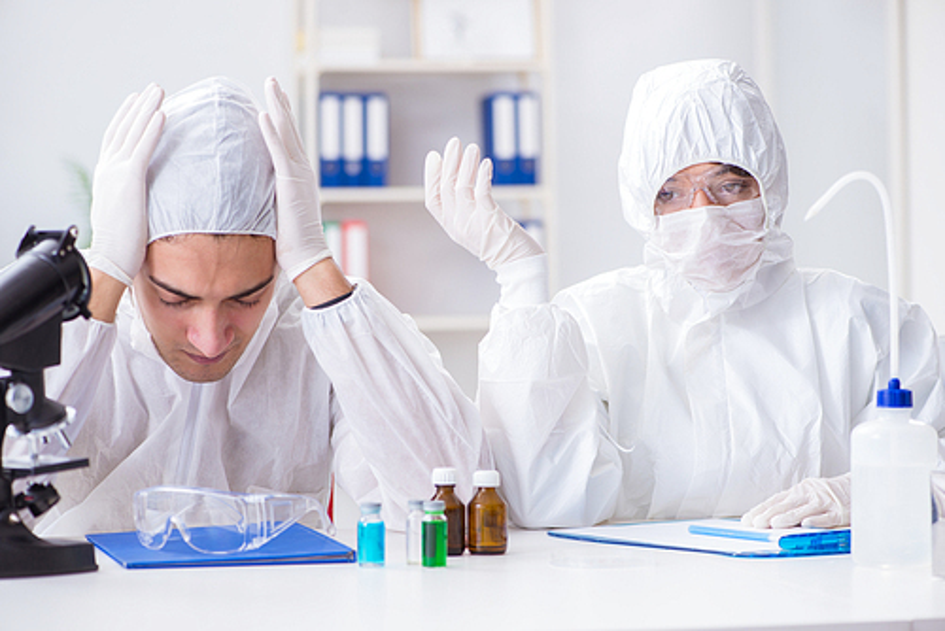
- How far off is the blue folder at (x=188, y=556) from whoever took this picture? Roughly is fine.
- 136 centimeters
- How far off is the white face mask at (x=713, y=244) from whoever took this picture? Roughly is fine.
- 177 centimeters
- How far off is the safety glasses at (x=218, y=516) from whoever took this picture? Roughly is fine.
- 138 centimeters
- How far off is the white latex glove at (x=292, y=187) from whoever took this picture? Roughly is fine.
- 157 centimeters
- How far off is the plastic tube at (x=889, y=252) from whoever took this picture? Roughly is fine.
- 140 centimeters
